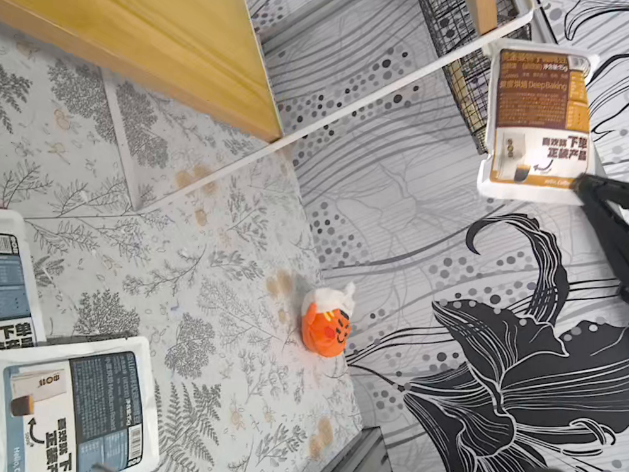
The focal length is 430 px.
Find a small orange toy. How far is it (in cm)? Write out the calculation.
Location: (329, 303)
Edges: (304, 316), (349, 321)
Size in the image = √((349 - 304)² + (321 - 316)²) = 45 px
Physical size ≈ 6.6 cm
Distance from the camera = focal length × physical size / size in the image = 430 × 6.6 / 45 = 63.1 cm
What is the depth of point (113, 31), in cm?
20.5
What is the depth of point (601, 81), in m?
0.654
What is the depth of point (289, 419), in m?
0.531
